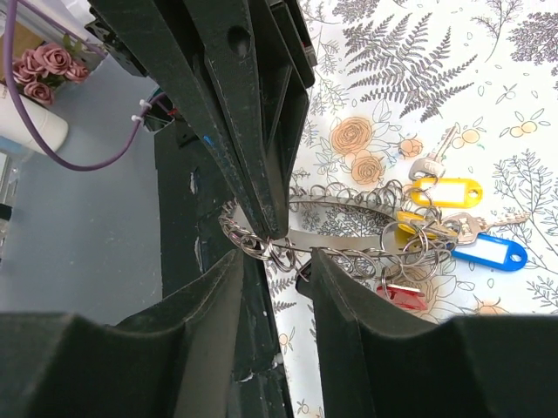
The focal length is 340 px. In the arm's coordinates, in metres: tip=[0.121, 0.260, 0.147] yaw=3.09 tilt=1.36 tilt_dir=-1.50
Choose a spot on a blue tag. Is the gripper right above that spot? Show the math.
Blue tag: pixel (497, 252)
Where the gripper would land: (366, 307)
Offset right in the image ~ 0.092 m
Offset up in the image ~ 0.026 m
Image right, in the arm's axes = (cos(yaw), sin(yaw)) = (cos(3.09), sin(3.09)) = (-0.999, 0.052)
Image up, in the arm's axes = (-sin(yaw), cos(yaw)) = (-0.052, -0.999)
Move = offset right * image right + offset up * image up = 0.092 * (-0.999, 0.052) + 0.026 * (-0.052, -0.999) = (-0.093, -0.021) m
Target = tip + move = (0.121, 0.260) + (-0.093, -0.021) = (0.028, 0.239) m
Distance to move = sqrt((-0.093)**2 + (-0.021)**2) = 0.095 m
Lined up (within 0.02 m)? 0.095 >= 0.02, so no
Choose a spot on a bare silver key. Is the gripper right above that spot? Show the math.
Bare silver key: pixel (429, 165)
Where the gripper would land: (366, 307)
Offset right in the image ~ 0.063 m
Offset up in the image ~ 0.102 m
Image right, in the arm's axes = (cos(yaw), sin(yaw)) = (cos(3.09), sin(3.09)) = (-0.999, 0.052)
Image up, in the arm's axes = (-sin(yaw), cos(yaw)) = (-0.052, -0.999)
Move = offset right * image right + offset up * image up = 0.063 * (-0.999, 0.052) + 0.102 * (-0.052, -0.999) = (-0.068, -0.099) m
Target = tip + move = (0.121, 0.260) + (-0.068, -0.099) = (0.053, 0.161) m
Distance to move = sqrt((-0.068)**2 + (-0.099)**2) = 0.120 m
Lined up (within 0.02 m)? 0.120 >= 0.02, so no
